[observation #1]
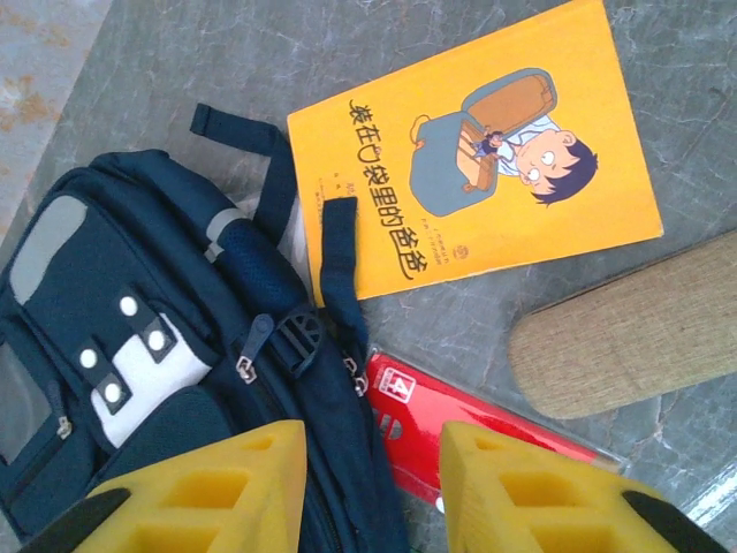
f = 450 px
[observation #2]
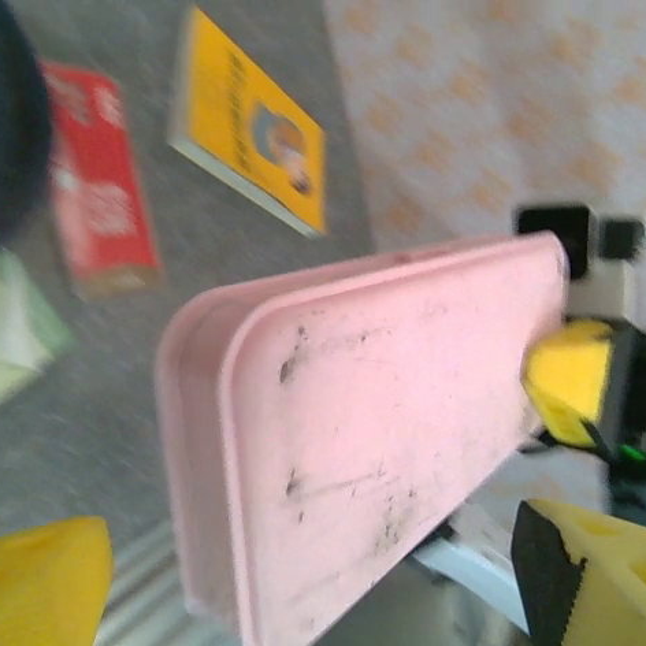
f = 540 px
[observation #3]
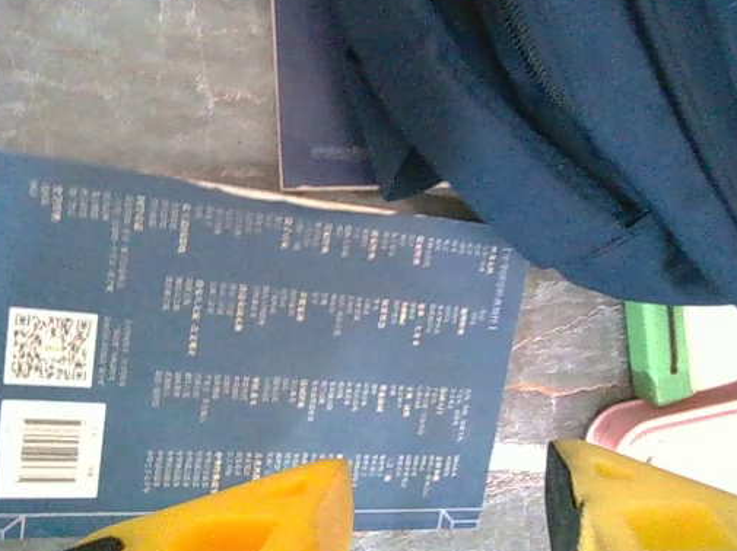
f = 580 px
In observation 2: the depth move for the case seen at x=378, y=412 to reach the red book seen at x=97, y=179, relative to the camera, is farther
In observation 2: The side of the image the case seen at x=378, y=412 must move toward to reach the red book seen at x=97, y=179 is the left.
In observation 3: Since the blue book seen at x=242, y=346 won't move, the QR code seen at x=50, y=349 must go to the right in the image to meet it.
